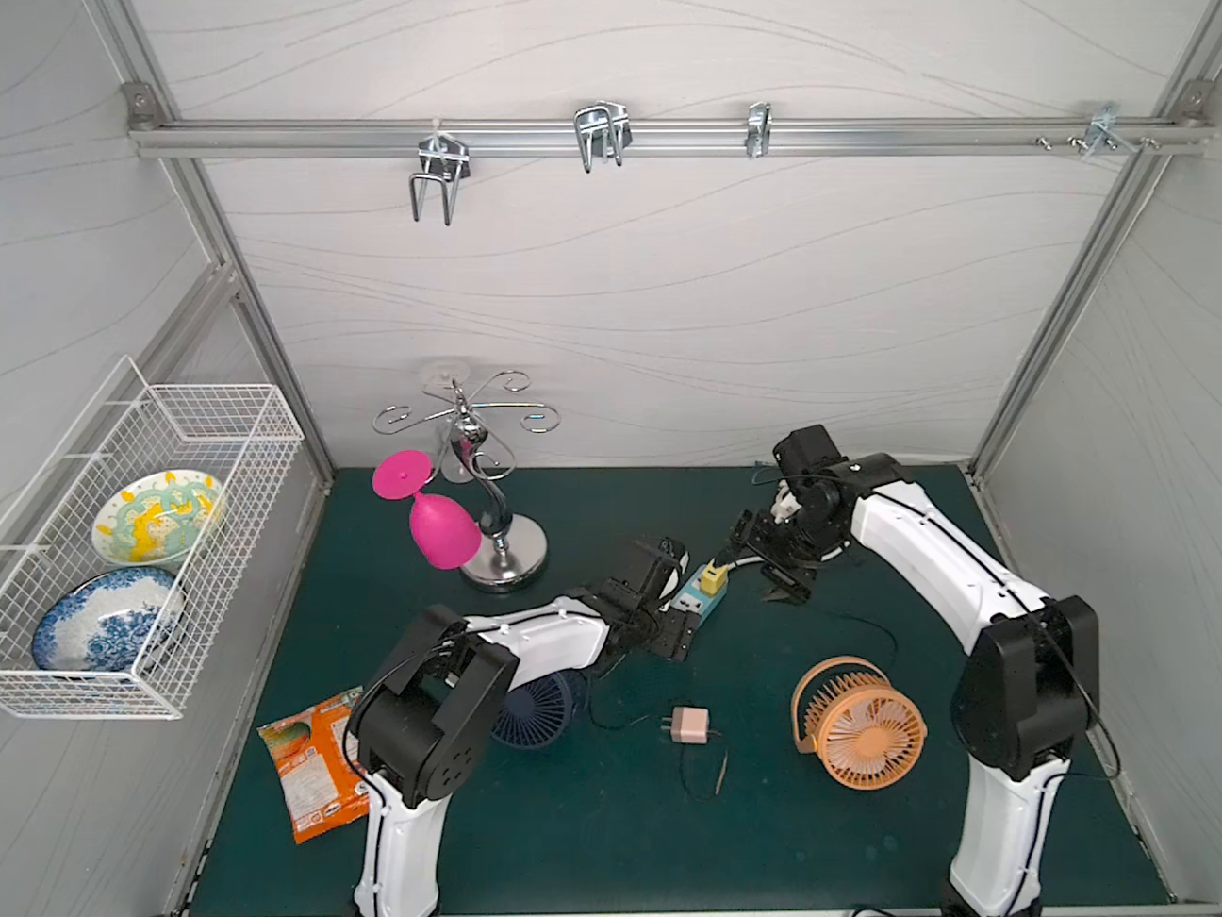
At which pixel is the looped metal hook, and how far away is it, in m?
(602, 128), 0.782 m
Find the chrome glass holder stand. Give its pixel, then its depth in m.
(512, 549), 1.119 m
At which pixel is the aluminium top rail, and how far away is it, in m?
(152, 136), 0.787 m
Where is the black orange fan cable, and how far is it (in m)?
(870, 621), 1.035 m
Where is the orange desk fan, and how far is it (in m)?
(866, 731), 0.823 m
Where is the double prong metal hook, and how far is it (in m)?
(444, 157), 0.803 m
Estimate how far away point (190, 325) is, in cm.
85.4
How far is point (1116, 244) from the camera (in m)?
0.928
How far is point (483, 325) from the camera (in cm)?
106.5
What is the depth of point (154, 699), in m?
0.572
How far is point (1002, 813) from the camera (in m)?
0.582
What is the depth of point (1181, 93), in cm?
79.1
